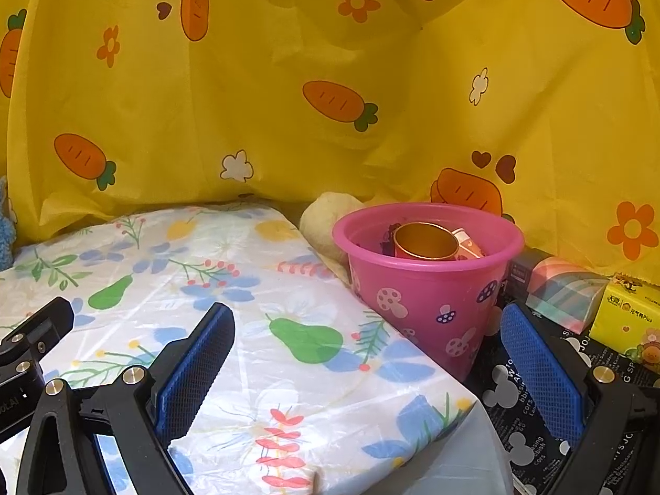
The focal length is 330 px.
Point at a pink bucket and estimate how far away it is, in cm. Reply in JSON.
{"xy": [439, 304], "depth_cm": 32.7}
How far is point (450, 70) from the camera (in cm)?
58.1
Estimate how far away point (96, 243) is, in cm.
44.4
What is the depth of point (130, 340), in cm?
26.6
